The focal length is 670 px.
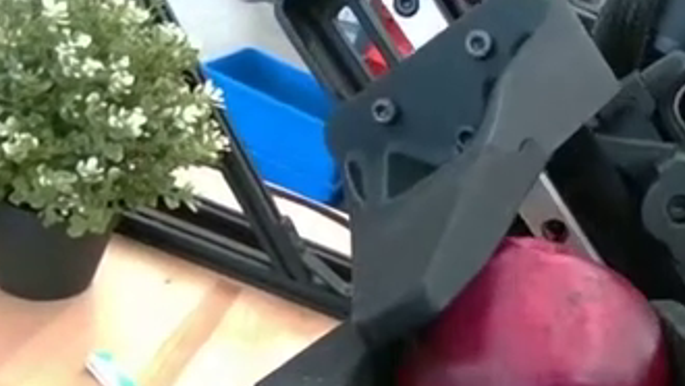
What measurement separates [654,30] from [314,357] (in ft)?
0.540

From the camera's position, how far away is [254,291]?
568 mm

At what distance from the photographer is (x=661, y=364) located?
8.6 centimetres

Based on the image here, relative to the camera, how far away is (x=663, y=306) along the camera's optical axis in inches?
3.80

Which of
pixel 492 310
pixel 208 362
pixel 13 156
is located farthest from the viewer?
pixel 208 362

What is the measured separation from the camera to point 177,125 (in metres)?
0.432

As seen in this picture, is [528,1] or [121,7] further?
[121,7]

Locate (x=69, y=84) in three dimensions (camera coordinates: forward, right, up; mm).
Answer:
(392, -145, 59)

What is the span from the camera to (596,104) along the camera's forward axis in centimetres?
12.3

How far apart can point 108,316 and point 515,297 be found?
0.452 meters

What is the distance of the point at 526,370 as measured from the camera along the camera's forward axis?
0.081 metres

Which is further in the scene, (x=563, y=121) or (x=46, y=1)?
(x=46, y=1)

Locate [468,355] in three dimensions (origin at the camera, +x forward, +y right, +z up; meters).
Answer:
(0.084, 0.016, -0.021)

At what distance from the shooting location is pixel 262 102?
2177mm

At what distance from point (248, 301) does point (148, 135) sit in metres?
0.184

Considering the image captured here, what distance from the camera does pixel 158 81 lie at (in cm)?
42.3

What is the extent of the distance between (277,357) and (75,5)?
10.55 inches

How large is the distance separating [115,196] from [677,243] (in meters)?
0.349

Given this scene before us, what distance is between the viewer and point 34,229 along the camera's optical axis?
445 mm

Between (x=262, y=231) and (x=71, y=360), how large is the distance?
16.9cm

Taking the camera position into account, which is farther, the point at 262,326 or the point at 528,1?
the point at 262,326

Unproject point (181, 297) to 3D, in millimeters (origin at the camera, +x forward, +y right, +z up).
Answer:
(534, -120, -80)

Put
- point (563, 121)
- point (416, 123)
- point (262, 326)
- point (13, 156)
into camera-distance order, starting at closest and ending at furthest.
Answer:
point (563, 121) → point (416, 123) → point (13, 156) → point (262, 326)
